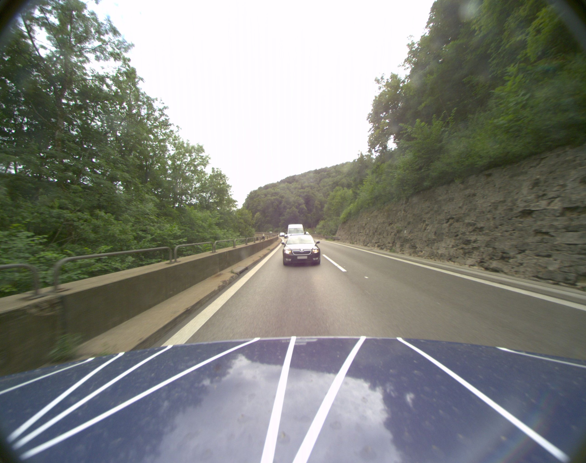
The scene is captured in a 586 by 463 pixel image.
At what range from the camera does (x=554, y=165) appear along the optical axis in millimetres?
6172

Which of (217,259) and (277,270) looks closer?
(217,259)

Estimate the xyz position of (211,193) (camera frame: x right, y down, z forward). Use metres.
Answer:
(-12.62, -6.20, 31.48)

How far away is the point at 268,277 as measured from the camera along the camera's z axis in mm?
7778

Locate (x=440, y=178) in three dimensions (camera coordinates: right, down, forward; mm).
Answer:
(7832, -2953, 11049)

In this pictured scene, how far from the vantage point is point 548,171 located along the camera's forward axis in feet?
20.6

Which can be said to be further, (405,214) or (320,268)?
(405,214)

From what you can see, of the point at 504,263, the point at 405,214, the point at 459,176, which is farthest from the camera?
the point at 405,214

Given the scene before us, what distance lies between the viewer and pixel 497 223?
287 inches

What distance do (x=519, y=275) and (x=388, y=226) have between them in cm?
1007

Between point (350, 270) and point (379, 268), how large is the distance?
56.3 inches

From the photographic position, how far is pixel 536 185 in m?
6.45

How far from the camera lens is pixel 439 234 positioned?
10006 mm

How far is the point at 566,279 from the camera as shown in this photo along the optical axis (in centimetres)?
502

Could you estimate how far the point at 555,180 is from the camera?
600 centimetres

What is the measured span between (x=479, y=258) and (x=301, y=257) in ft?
21.7

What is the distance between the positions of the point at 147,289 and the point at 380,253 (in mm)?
13257

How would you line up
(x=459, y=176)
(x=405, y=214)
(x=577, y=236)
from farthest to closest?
(x=405, y=214) > (x=459, y=176) > (x=577, y=236)

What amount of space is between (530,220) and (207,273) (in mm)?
10198

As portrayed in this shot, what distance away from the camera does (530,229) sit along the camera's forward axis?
6.21m

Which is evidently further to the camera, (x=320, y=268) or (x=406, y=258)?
(x=406, y=258)

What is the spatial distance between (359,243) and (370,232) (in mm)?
2404

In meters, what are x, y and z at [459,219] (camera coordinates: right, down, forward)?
(7.32, -0.63, 9.09)
